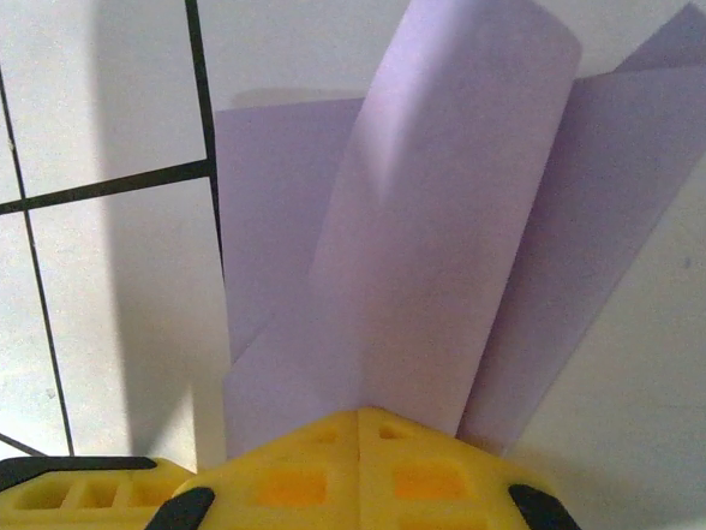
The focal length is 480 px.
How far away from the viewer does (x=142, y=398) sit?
0.14 meters

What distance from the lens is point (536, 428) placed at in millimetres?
76

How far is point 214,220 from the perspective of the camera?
4.31 inches

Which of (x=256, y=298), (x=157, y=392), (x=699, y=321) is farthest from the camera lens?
(x=157, y=392)

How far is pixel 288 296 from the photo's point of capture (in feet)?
0.33

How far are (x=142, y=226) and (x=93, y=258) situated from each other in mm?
30

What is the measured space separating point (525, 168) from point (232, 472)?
6.1 centimetres

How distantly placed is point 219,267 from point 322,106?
46mm

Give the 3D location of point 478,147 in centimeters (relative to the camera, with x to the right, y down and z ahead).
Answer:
(1.9, -1.8, 7.2)

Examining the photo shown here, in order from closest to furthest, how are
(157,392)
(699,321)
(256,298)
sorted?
1. (699,321)
2. (256,298)
3. (157,392)

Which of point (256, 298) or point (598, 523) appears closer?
point (598, 523)

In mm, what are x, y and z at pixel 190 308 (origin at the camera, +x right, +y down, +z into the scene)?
(-41, 11, 120)

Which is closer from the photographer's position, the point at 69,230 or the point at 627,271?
the point at 627,271

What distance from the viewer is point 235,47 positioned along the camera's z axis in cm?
9.7

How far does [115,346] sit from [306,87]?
10.2 centimetres

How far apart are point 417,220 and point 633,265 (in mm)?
32

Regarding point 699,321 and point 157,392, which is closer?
point 699,321

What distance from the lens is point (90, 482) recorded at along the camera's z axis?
0.12 metres

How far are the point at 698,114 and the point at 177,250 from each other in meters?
0.11

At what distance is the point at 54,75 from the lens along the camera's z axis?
137 millimetres

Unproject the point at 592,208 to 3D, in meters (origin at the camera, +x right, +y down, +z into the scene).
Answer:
(0.033, -0.008, 0.066)

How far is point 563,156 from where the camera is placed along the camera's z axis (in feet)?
0.22

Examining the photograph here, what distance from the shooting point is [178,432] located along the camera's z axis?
0.435ft
